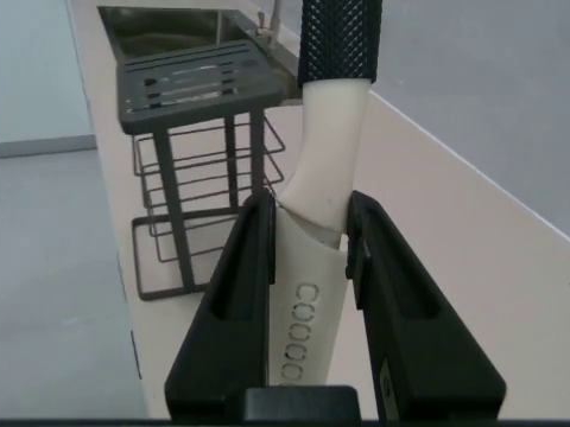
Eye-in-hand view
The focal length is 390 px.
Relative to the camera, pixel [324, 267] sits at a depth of 120 millimetres.
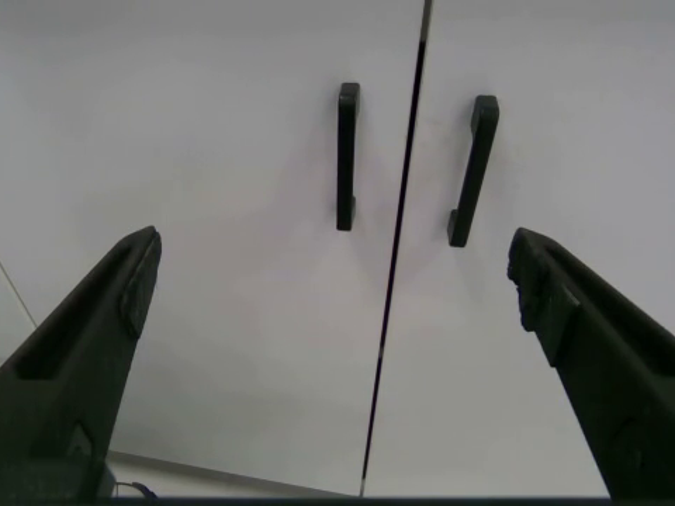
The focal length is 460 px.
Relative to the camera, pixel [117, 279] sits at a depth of 99 millimetres.
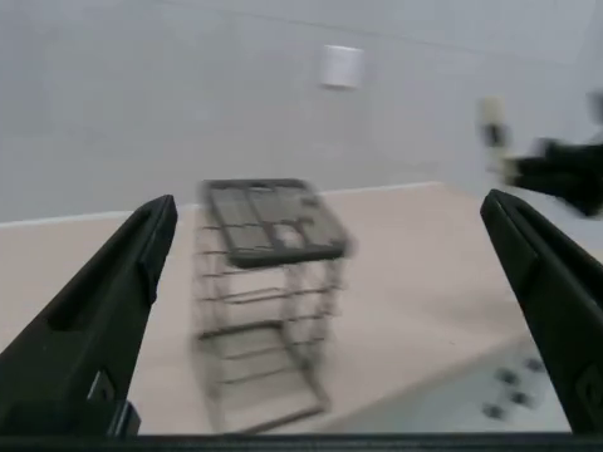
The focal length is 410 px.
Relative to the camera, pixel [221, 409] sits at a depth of 417 millimetres.
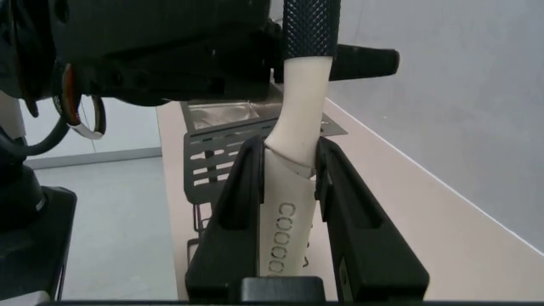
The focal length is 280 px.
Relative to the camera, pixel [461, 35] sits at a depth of 560 millimetres.
